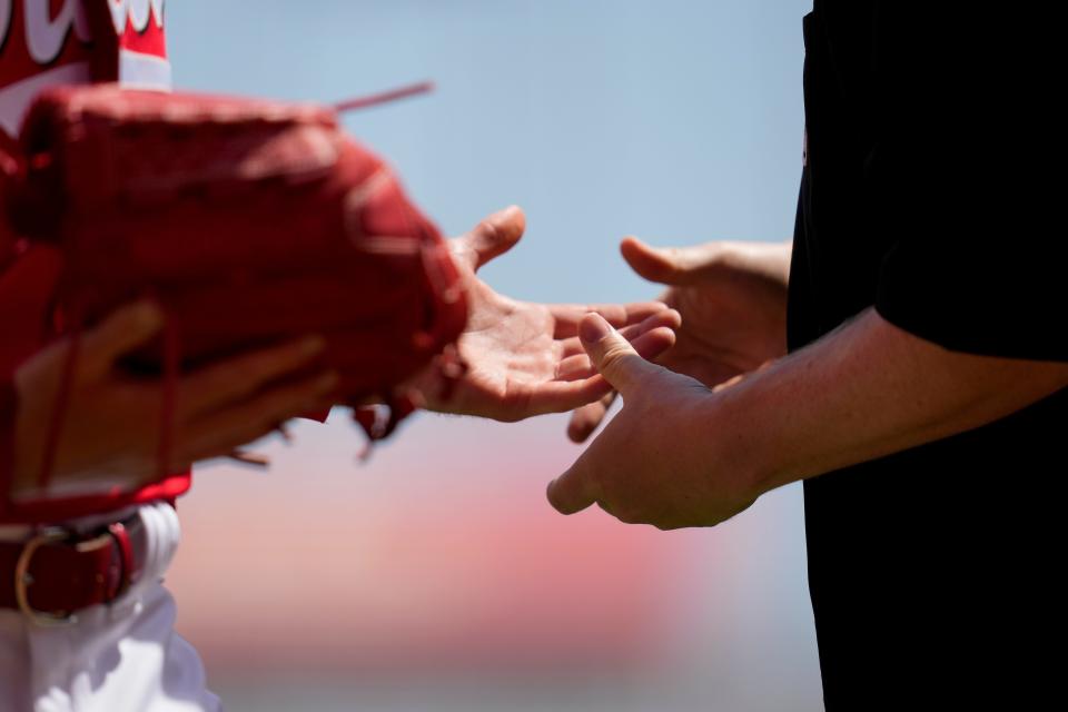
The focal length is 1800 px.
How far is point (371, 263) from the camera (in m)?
0.957
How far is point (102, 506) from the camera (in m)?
1.114
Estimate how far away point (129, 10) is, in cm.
116.1
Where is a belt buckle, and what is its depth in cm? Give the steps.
Location: (28, 579)
Opposite edges: (38, 532), (41, 626)
Apparent span = √((41 - 38)² + (626 - 532)²) = 94 px
Real span ≈ 5.7 cm
Depth = focal length × real span / apparent span = 1800 × 5.7 / 94 = 109.1 cm
